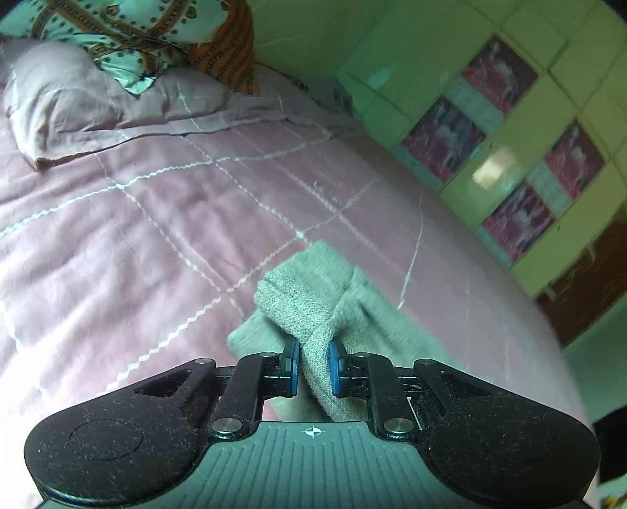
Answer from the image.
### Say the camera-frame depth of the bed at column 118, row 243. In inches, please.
Approximately 7.0 inches

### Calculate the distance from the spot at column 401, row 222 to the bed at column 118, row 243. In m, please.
Approximately 0.492 meters

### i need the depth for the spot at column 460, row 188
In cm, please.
Approximately 166.1 centimeters

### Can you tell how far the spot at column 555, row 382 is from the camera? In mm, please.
Approximately 577 millimeters

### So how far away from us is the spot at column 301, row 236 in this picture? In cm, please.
Approximately 32.5 centimeters

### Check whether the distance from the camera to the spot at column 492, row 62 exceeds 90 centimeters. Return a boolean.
True

